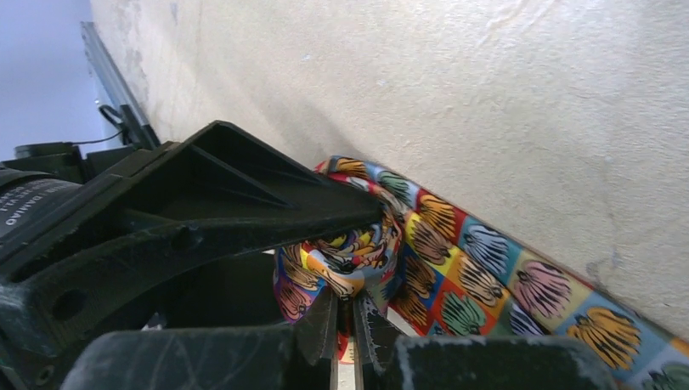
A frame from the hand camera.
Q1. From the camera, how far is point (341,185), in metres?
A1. Point (341,185) sits about 0.165 m away.

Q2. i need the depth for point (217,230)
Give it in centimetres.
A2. About 12.2 cm from the camera.

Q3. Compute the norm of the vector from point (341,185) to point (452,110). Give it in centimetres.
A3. approx 5.9 cm

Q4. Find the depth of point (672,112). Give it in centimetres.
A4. Close to 8.4 cm.

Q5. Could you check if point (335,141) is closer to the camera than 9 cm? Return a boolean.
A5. False

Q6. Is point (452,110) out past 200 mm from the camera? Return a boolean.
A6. False

